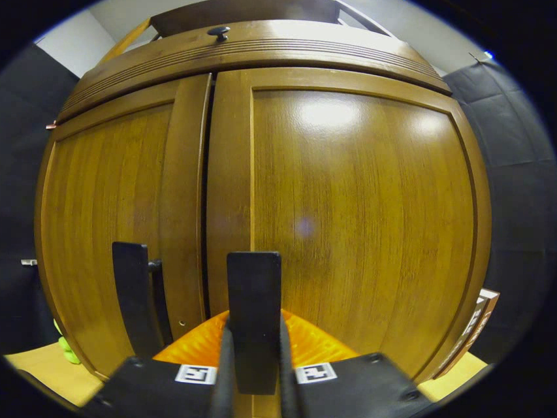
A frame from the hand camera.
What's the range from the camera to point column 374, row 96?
15.4 centimetres
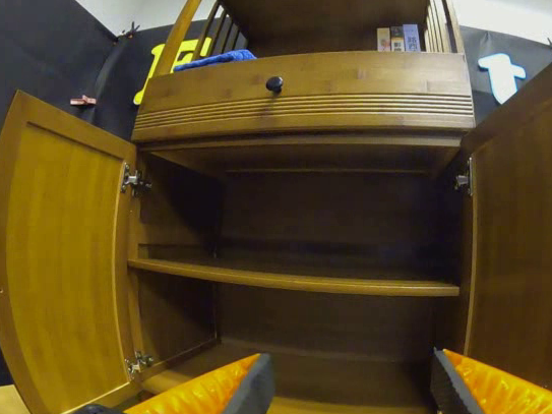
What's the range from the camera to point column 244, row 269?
56.3 centimetres
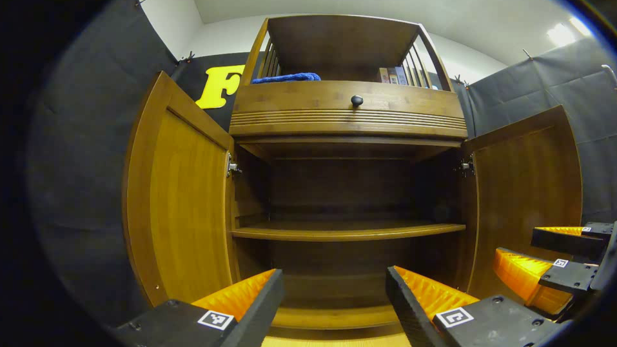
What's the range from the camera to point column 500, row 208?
25.7 centimetres
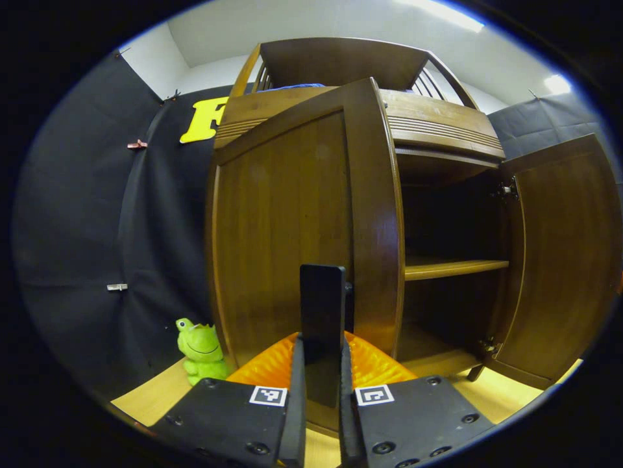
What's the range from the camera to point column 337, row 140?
17.6 centimetres
